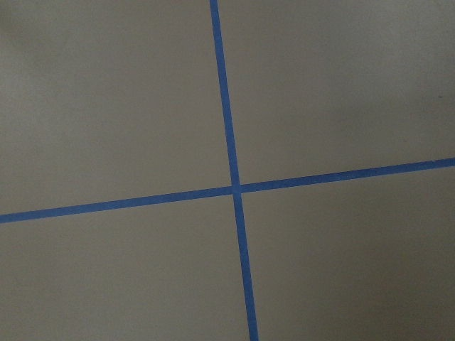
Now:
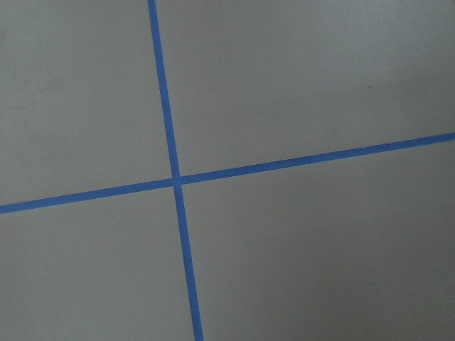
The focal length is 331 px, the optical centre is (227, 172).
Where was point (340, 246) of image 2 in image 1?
[406, 263]
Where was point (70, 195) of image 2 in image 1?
[129, 200]
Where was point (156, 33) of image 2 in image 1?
[218, 37]
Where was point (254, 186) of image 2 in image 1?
[316, 197]
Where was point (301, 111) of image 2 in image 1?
[367, 120]
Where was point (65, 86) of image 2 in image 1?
[126, 89]
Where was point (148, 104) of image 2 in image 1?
[209, 109]
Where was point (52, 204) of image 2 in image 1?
[111, 208]
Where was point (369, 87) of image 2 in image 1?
[440, 97]
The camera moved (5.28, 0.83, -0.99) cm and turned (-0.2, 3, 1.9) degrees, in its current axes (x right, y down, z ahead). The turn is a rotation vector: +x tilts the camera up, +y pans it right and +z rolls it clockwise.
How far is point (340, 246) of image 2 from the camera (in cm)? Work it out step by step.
Match in image 1: (406, 263)
Lens distortion: small
With the camera's turn undone = (406, 263) rotated by (0.2, -3, -1.9) degrees = (387, 254)
Disparity in x = 387 - 340 = 47 px
Pixels from centre = 387 - 227 = 160 px
Depth = (focal length * move right - pixels from centre * move ahead) / disparity = (331 * 5.28 - 160 * (-0.99)) / 47 = (1747.68 - (-158.4)) / 47 = 1906.08 / 47 = 40.6 cm
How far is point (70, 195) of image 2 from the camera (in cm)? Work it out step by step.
Match in image 1: (129, 200)
Lens distortion: small
With the camera's turn undone = (129, 200) rotated by (0.2, -3, -1.9) degrees = (111, 203)
Disparity in x = 111 - 70 = 41 px
Pixels from centre = 111 - 227 = -116 px
Depth = (focal length * move right - pixels from centre * move ahead) / disparity = (331 * 5.28 - (-116) * (-0.99)) / 41 = (1747.68 - 114.84) / 41 = 1632.84 / 41 = 39.8 cm
